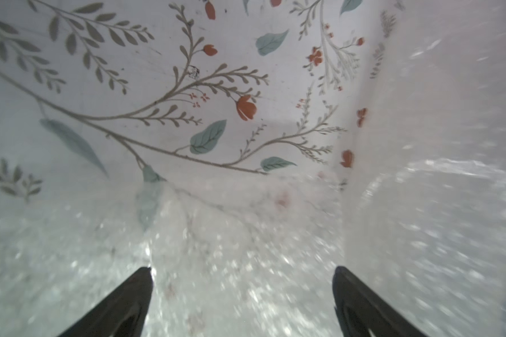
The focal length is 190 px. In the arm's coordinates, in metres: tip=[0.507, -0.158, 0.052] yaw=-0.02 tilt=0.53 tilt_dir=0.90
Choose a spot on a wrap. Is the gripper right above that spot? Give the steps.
Wrap: at (223, 280)
Going straight down, the gripper lands at: (226, 238)
Offset right in the image ≈ -0.002 m
Offset up in the image ≈ -0.029 m
Image right, in the arm's axes = (cos(yaw), sin(yaw)) = (cos(-0.02), sin(-0.02)) = (1.000, -0.020)
Image up, in the arm's axes = (-sin(yaw), cos(yaw)) = (0.020, 1.000)
Move = offset right · image right + offset up · image up = -0.002 · (1.000, -0.020) + (-0.029) · (0.020, 1.000) = (-0.003, -0.029) m
Target = tip + move = (0.507, -0.158) + (-0.003, -0.029) = (0.504, -0.187) m
Length of the move = √((-0.003)² + (-0.029)²) = 0.029 m
Lined up (within 0.02 m)? 0.029 ≥ 0.02, so no
